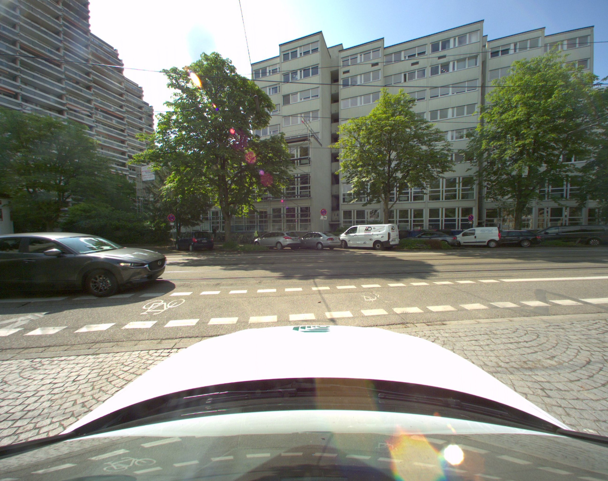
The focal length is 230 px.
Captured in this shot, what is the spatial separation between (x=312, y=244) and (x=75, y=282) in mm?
14116

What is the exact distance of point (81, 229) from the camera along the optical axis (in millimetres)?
21078

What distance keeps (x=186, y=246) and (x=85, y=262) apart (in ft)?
39.7

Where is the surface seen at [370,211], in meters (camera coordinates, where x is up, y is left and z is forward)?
(4.21, -9.75, 35.53)

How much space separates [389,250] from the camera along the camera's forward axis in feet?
54.8

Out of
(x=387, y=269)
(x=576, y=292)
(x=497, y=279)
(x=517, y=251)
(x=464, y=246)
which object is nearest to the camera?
(x=576, y=292)

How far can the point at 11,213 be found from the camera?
16790 mm

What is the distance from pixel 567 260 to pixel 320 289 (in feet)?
41.1

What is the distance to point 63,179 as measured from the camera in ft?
56.5

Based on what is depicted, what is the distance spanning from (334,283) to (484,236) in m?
18.3

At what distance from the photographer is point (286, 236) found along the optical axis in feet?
56.5

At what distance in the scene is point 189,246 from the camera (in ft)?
54.2

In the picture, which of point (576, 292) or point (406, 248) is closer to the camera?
point (576, 292)

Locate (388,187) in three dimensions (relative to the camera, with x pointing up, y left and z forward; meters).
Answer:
(4.33, -6.80, 19.39)

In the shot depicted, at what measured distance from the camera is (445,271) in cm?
811

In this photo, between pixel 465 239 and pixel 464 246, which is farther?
pixel 464 246

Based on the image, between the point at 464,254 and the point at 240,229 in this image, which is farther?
the point at 240,229

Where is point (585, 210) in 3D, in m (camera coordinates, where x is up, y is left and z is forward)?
(3.46, -34.44, 28.26)

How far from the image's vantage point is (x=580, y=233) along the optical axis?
19.9 meters

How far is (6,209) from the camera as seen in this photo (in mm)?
16482

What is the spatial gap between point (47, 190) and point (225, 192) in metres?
12.2

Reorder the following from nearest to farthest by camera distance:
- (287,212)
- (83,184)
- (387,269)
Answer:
(387,269), (83,184), (287,212)

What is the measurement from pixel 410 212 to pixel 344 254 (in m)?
20.4
